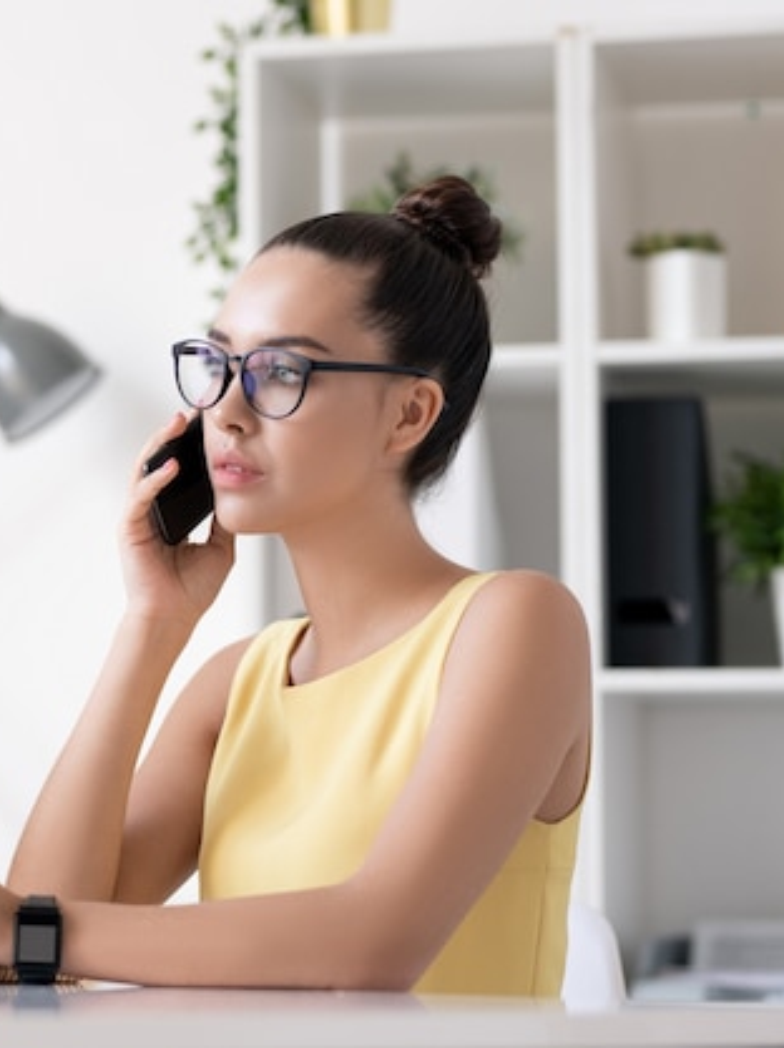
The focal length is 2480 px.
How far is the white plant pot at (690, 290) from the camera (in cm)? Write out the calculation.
Edge pixels: (685, 249), (685, 342)
Physical size ≈ 11.6 cm
Size in pixels = 342 − 249 = 93 px
Distance from the camera = focal length × physical size ÷ size in pixels = 2480 × 11.6 ÷ 93 = 309.3 cm
